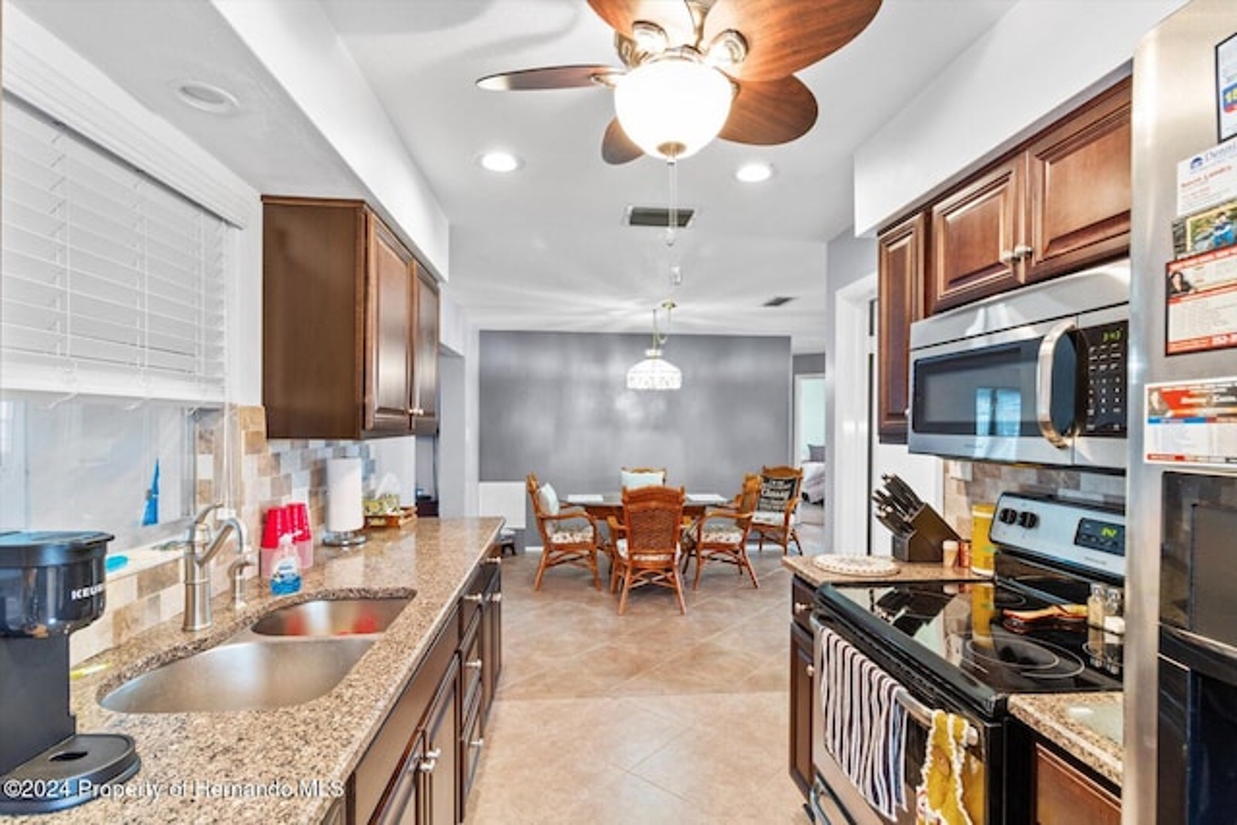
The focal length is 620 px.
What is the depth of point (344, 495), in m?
2.586
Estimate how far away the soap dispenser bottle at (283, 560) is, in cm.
190.6
